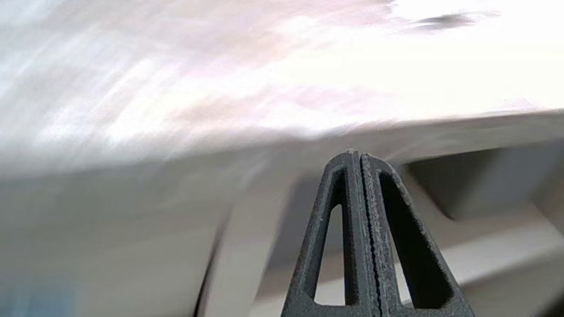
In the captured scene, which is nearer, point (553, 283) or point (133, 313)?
point (133, 313)

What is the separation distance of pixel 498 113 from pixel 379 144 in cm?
9.7

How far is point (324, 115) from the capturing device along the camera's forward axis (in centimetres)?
25.9

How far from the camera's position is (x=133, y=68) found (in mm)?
250

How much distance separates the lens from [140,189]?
0.735ft

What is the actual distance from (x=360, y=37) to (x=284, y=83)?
9.7 cm

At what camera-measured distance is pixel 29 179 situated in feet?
0.645

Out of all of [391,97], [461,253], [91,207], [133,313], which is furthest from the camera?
[461,253]

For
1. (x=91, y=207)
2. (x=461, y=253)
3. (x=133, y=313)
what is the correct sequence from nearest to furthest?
1. (x=91, y=207)
2. (x=133, y=313)
3. (x=461, y=253)

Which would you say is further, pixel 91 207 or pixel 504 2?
pixel 504 2

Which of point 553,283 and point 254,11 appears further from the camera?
point 553,283

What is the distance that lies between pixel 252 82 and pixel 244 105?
0.90 inches

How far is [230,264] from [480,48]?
27.1 centimetres

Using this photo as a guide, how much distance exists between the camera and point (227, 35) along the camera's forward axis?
0.973 ft

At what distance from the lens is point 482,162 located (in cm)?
74.3

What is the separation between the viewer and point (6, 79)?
0.221 m

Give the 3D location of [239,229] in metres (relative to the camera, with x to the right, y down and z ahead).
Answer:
(-0.031, 0.054, 0.348)

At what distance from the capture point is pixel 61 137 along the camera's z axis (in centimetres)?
20.2

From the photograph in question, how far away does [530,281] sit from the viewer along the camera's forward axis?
96.8 cm

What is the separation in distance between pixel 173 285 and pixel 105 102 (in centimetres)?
20.4

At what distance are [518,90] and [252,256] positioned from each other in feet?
0.800

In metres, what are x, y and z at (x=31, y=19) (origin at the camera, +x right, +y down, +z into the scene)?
(-0.131, -0.073, 0.260)

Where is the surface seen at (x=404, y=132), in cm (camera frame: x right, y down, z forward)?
(7.5, -1.6, 27.9)
